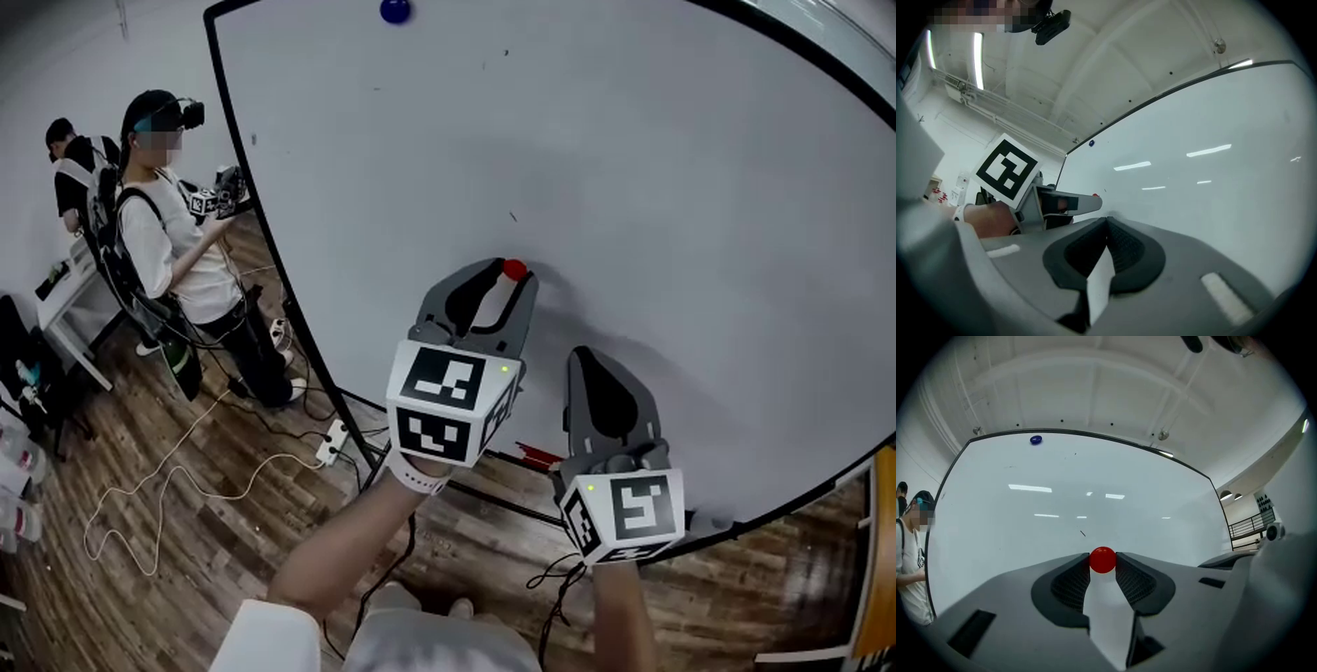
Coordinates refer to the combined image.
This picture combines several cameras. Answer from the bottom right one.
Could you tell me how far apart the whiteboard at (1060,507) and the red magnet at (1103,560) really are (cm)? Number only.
9.8
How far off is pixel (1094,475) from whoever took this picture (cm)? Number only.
18.6
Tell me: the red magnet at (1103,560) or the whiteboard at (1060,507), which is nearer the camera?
red magnet
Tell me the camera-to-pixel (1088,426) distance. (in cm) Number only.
185.6
